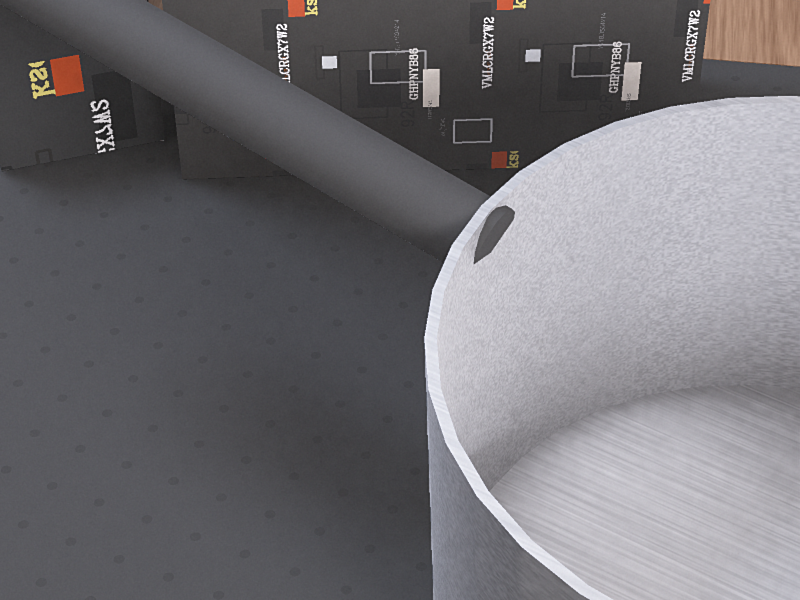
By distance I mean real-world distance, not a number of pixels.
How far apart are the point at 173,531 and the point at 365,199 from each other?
0.128 meters

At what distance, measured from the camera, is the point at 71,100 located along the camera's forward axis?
26.58 inches

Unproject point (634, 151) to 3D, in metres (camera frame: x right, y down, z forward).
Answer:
(0.066, -0.042, 0.528)

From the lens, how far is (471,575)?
45.0 cm

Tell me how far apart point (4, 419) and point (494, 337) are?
17.0cm

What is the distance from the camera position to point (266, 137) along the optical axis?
512mm

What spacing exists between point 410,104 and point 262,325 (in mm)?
98

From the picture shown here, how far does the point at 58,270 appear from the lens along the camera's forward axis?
0.650 meters

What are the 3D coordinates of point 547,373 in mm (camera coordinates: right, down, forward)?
(44, 22, 566)

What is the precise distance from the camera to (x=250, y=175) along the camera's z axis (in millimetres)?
684

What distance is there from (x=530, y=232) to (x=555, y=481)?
92mm

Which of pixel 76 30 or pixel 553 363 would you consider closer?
pixel 76 30

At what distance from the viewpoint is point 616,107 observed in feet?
2.197

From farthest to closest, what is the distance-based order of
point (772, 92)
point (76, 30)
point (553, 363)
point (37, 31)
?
point (772, 92) > point (37, 31) > point (553, 363) > point (76, 30)

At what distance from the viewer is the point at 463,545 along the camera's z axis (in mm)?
449

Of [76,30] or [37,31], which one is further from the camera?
[37,31]

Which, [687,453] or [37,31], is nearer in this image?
[687,453]

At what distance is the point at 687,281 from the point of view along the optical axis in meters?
0.570

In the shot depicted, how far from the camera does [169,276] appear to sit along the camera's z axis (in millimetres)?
647

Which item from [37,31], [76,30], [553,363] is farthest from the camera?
[37,31]

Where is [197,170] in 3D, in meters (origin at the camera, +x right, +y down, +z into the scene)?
(-0.073, -0.047, 0.681)

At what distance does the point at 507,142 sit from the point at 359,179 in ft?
0.602
